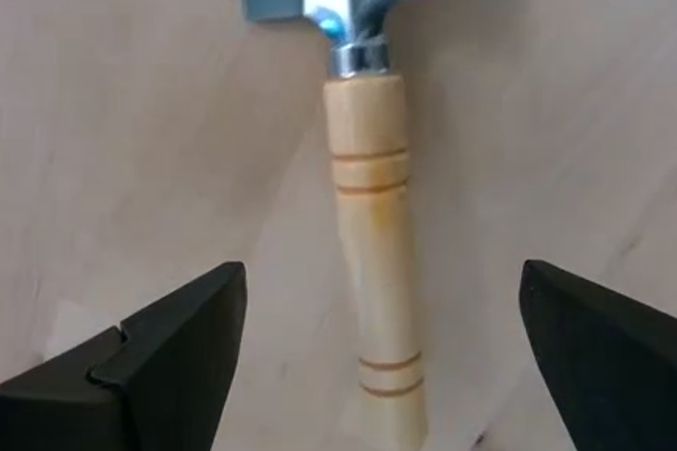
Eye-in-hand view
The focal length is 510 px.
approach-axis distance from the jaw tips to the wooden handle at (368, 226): 0.9 centimetres
